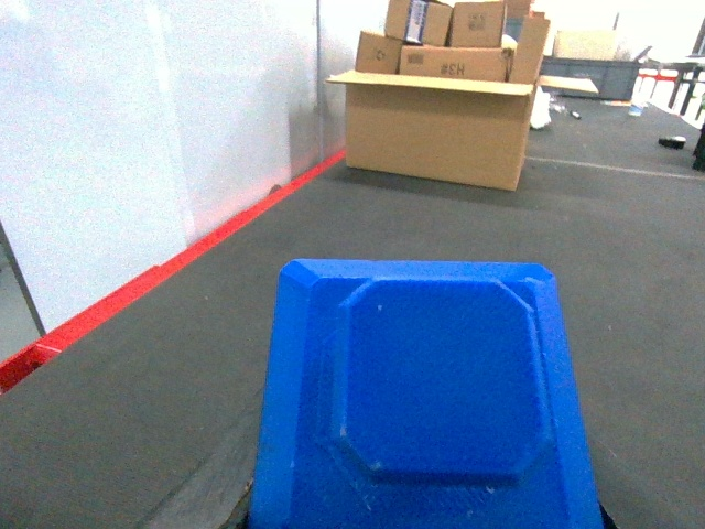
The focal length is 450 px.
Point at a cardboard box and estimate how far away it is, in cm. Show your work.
Location: (378, 50)
Opposite edges: (358, 51), (398, 57)
Size in the image = √((398 − 358)² + (57 − 51)²) = 40 px
Actual size ≈ 10.8 cm
Distance = focal length × actual size / size in the image = 450 × 10.8 / 40 = 121.5 cm
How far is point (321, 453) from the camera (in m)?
0.062
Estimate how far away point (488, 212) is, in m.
0.994
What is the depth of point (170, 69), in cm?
71.1
